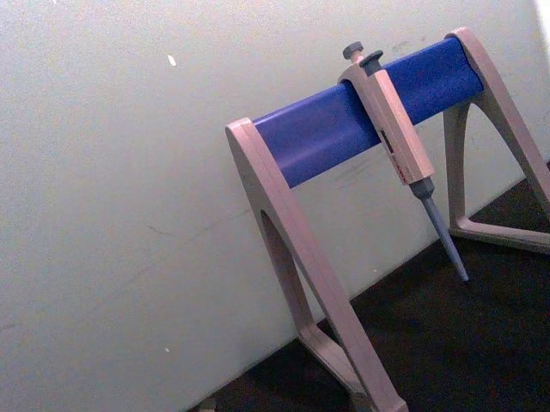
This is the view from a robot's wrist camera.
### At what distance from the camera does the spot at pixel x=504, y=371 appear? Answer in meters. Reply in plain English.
The distance between the lens and the spot at pixel x=504, y=371 is 0.213 m.

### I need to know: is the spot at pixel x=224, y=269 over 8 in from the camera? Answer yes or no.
yes

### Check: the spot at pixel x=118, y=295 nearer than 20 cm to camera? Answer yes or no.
no

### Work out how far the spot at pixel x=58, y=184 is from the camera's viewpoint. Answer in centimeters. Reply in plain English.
From where the picture was taken, the spot at pixel x=58, y=184 is about 32.9 cm away.

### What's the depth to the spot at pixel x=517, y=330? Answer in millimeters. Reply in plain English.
The depth of the spot at pixel x=517, y=330 is 234 mm.

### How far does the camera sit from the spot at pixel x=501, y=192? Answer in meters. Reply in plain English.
In camera coordinates, the spot at pixel x=501, y=192 has a depth of 0.499 m.

